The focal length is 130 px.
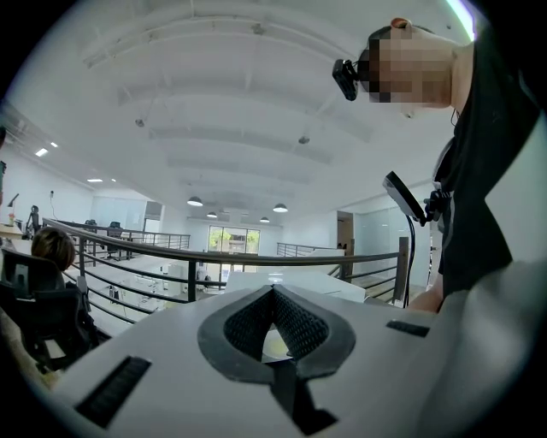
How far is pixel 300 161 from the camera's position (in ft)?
12.53

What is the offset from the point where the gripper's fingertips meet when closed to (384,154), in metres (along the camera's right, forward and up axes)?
(2.562, 2.172, 1.574)

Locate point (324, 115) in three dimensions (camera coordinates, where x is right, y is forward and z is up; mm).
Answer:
(1056, 2174, 2193)

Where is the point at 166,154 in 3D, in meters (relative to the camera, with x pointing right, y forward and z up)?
(-3.446, 3.166, 2.086)

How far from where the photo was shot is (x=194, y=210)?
577.3cm

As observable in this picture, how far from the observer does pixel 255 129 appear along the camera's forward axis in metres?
2.81

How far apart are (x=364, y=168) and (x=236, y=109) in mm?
3339

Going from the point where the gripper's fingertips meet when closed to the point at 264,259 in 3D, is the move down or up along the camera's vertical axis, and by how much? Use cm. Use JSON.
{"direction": "down", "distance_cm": 37.7}

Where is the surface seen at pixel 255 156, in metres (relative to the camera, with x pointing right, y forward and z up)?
(-0.554, 3.731, 1.929)

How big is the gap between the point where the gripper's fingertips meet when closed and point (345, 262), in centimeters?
151.3

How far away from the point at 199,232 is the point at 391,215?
797.4 centimetres

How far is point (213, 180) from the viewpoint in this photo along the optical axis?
4677mm

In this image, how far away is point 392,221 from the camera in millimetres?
3469

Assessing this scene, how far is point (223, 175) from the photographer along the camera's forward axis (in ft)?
14.52

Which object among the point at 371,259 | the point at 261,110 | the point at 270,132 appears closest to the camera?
the point at 371,259

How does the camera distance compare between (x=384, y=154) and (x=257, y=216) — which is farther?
(x=257, y=216)

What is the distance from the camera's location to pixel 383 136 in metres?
2.22

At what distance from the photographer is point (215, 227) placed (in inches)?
239.04

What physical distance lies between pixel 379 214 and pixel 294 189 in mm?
3478

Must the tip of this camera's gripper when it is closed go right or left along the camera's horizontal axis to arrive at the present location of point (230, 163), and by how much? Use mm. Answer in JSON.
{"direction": "left", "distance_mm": 1479}

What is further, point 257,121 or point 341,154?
point 341,154

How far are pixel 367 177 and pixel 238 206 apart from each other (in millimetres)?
5475

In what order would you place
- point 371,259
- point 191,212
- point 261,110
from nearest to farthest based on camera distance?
point 371,259
point 261,110
point 191,212

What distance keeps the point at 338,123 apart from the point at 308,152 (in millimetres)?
1274

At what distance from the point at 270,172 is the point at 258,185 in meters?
0.89

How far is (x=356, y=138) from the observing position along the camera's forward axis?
258.5 centimetres
